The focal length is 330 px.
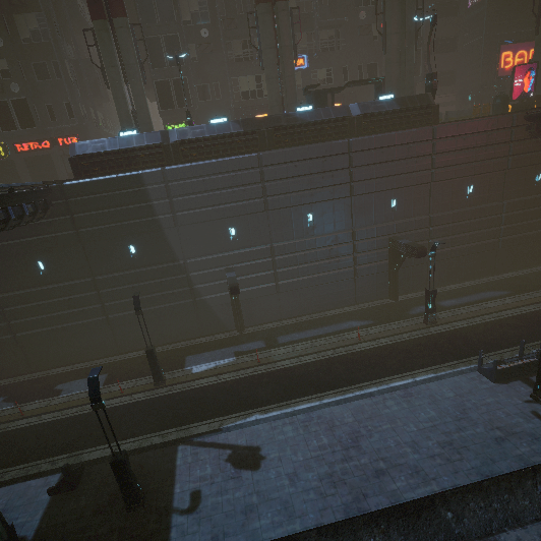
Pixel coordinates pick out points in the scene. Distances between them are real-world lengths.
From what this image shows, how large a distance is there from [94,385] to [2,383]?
16.8m

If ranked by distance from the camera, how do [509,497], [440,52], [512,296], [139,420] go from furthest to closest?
[440,52]
[512,296]
[139,420]
[509,497]

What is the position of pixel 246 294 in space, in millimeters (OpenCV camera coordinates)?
(-1766, 1753, 23297)

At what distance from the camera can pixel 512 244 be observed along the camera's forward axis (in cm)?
2654

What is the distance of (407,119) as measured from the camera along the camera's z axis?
73.9ft

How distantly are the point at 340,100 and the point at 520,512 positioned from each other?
104ft

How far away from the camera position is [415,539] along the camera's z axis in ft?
34.7

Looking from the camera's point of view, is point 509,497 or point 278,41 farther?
point 278,41

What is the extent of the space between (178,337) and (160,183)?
1077 cm

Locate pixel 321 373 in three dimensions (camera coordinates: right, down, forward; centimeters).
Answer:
(282, 577, 1802)

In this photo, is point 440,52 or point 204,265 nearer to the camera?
point 204,265

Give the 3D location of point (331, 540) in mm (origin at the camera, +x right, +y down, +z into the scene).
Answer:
(1974, 8906, 10477)

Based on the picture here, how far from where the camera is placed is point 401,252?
23108 millimetres

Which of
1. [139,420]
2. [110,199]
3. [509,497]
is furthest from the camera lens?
[110,199]

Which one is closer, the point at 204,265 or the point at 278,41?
the point at 204,265

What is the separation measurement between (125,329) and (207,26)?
25571 mm

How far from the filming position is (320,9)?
29110 mm

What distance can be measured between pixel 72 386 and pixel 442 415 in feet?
68.1

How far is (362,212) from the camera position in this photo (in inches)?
924

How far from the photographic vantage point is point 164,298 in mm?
22179

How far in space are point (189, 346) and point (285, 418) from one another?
10034mm

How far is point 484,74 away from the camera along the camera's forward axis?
32710 mm

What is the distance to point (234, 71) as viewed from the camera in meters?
29.1
